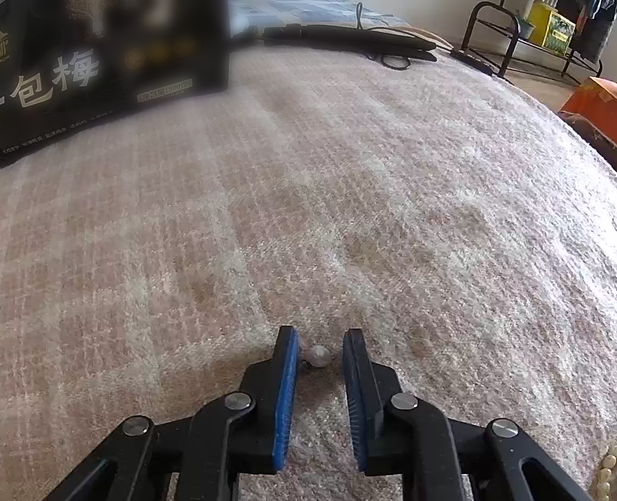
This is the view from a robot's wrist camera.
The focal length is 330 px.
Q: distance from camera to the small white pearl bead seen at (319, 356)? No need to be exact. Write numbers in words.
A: five inches
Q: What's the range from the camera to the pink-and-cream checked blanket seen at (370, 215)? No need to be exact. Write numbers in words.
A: seven inches
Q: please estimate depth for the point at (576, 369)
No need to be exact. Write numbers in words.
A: five inches
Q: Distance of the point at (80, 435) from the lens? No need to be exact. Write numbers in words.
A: four inches
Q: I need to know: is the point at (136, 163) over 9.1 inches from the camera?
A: no
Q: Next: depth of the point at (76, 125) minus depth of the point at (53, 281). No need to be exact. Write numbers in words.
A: three inches
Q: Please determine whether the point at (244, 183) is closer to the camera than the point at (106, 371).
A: no
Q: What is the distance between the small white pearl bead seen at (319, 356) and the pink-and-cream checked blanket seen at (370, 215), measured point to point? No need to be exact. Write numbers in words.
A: three inches
